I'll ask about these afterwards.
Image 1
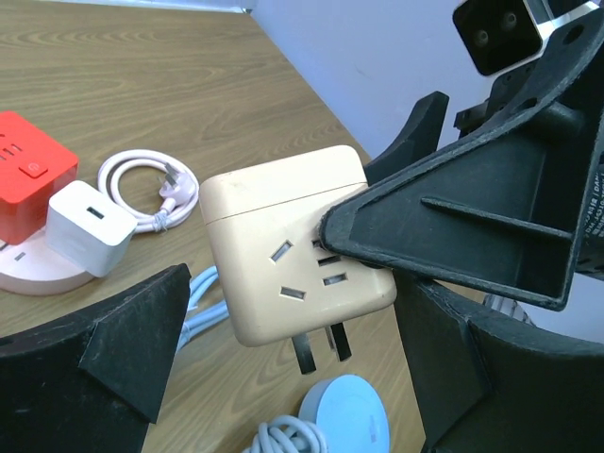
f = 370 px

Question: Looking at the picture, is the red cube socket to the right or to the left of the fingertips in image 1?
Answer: left

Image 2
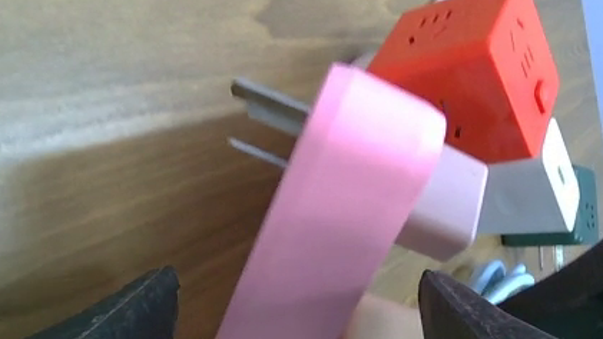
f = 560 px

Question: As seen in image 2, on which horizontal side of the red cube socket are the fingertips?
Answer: left

